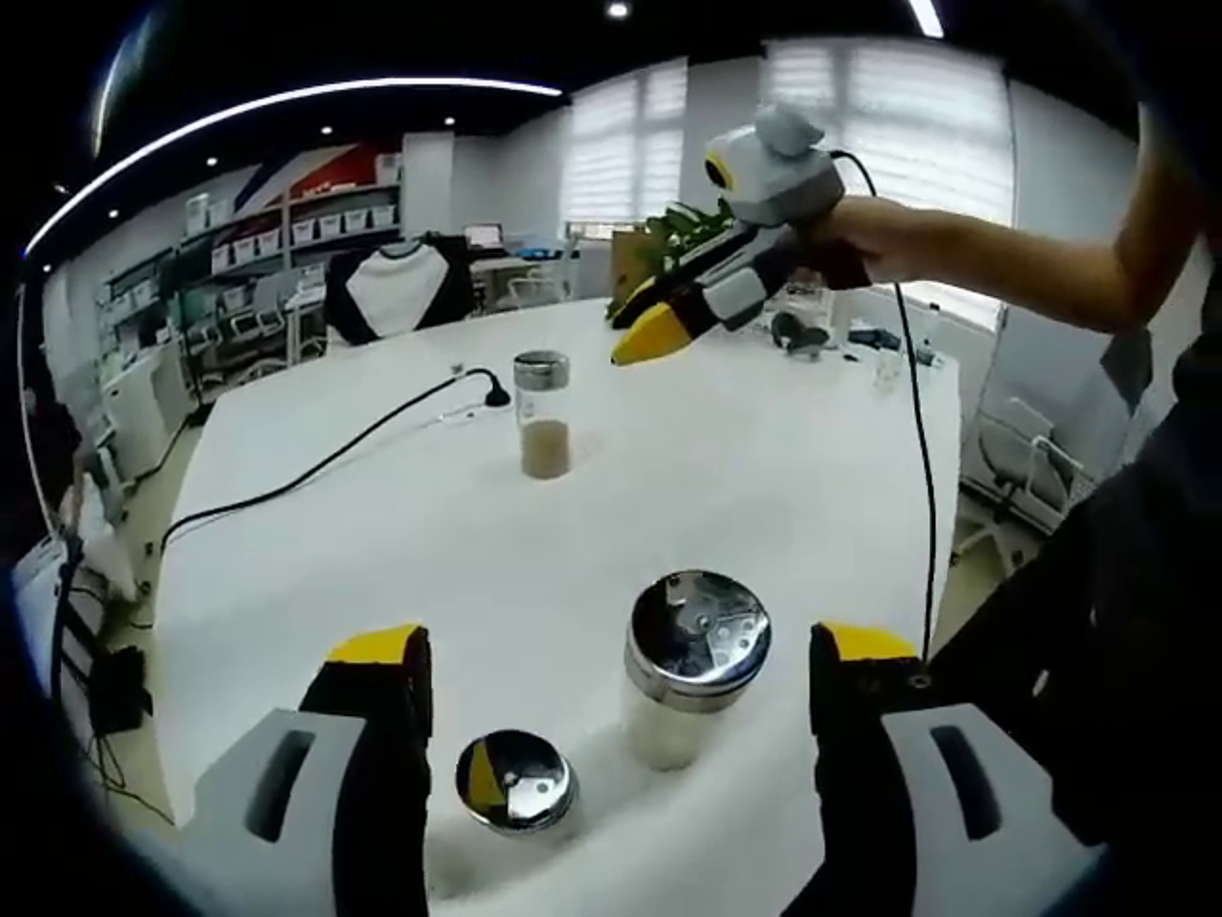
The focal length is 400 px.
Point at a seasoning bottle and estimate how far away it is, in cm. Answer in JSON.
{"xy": [541, 371], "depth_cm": 35.5}
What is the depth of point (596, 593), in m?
0.288
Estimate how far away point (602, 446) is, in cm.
47.4
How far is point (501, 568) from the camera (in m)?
0.301
